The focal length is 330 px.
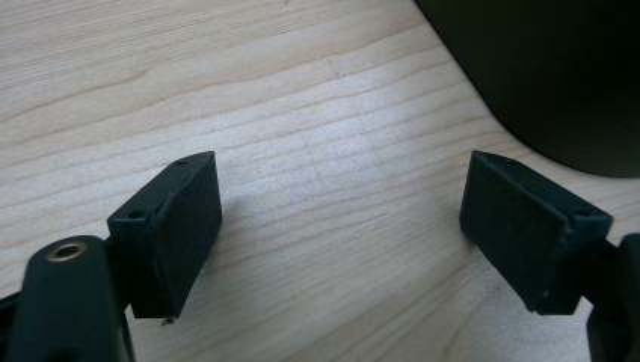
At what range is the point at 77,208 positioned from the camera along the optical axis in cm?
10.2

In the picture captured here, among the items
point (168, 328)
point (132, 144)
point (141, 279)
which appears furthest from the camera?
point (132, 144)

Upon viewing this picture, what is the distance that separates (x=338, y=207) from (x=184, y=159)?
4.7 centimetres

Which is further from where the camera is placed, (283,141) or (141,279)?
(283,141)

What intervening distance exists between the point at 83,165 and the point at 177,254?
0.223 feet

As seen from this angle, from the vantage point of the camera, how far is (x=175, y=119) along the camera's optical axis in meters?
0.116

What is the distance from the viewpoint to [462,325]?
9.0cm

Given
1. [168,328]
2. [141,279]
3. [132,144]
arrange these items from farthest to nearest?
[132,144] → [168,328] → [141,279]

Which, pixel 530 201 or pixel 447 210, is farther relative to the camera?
pixel 447 210

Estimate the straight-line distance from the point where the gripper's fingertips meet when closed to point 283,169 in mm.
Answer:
17

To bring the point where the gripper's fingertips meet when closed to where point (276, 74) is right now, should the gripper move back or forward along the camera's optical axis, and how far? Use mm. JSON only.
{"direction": "forward", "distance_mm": 18}

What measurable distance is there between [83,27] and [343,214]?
0.133 metres

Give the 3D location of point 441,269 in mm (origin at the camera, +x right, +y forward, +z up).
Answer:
(36, 96, -26)

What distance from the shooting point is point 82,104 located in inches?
4.68

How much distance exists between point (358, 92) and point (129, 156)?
84 millimetres

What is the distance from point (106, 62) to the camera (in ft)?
0.418

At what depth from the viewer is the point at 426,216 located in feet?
0.337

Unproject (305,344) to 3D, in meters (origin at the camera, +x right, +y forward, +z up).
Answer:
(-0.004, 0.087, -0.044)

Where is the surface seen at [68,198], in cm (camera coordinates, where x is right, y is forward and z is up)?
(-8.0, 10.4, -0.5)

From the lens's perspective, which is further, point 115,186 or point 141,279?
point 115,186

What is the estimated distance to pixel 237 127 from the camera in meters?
0.115

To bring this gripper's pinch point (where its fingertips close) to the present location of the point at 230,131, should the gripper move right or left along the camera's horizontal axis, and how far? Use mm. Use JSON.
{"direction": "left", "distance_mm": 36}

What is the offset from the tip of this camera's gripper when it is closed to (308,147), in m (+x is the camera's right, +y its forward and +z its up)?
(-0.009, 0.005, 0.007)

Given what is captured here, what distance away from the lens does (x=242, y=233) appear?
0.100 metres

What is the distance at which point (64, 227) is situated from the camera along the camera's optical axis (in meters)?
0.100

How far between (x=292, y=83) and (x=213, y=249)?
0.067 m
